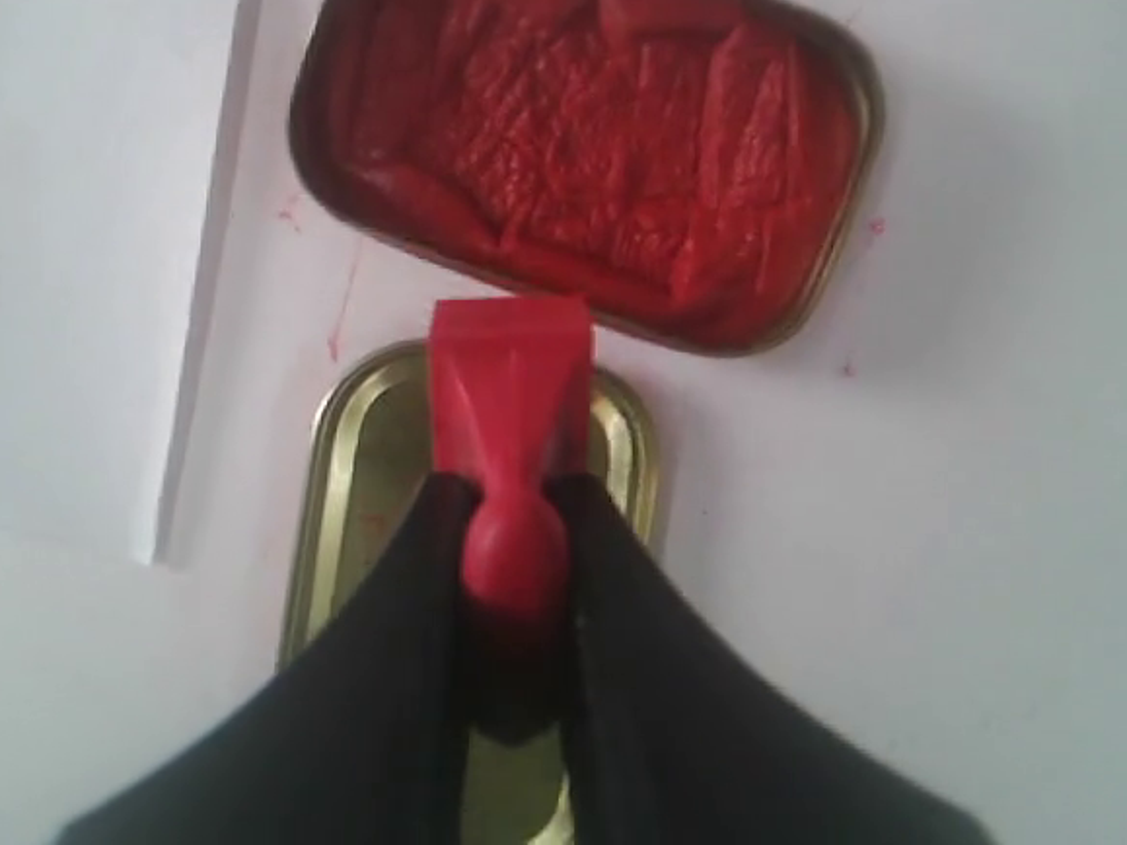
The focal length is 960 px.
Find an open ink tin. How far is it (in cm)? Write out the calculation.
Position in the image: (590, 127)
Endpoints: (317, 22), (847, 215)
Apparent size = √((847 − 317)² + (215 − 22)²) = 564 px
Real size ≈ 13.5 cm
Depth = focal length × real size / apparent size = 960 × 13.5 / 564 = 23.0 cm
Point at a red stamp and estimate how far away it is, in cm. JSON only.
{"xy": [508, 368], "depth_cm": 11.6}
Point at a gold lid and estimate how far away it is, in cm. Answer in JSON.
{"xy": [341, 476], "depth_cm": 23.7}
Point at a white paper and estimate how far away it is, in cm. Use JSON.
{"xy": [47, 224], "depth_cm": 23.5}
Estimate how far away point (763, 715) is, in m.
0.068
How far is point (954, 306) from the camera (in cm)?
25.1
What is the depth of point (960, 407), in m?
0.251
